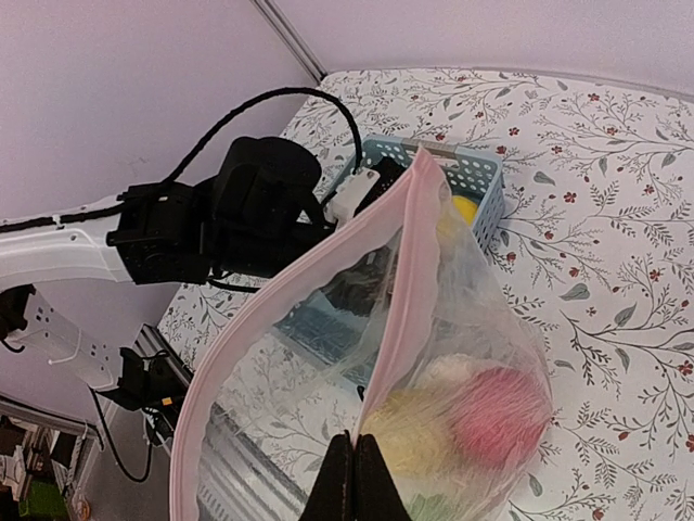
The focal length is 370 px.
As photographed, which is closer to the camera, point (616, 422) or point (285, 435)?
point (616, 422)

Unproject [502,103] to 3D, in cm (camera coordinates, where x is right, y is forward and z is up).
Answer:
(24.3, 51.5, 24.4)

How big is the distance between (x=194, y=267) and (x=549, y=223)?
38.5 cm

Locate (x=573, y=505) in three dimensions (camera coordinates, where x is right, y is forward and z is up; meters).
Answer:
(0.213, 0.251, -0.234)

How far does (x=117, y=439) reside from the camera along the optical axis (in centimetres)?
60.7

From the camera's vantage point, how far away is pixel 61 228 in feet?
0.807

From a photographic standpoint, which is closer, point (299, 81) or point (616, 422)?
point (616, 422)

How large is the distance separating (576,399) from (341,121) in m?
0.620

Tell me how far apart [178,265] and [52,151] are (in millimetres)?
490

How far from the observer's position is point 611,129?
0.399 m

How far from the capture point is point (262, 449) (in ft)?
1.463

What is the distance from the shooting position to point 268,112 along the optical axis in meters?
0.807

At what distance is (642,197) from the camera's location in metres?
0.343

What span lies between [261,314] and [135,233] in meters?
0.188

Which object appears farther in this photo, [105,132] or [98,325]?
[98,325]

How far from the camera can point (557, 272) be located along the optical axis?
367 millimetres

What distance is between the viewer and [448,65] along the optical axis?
62.2 cm
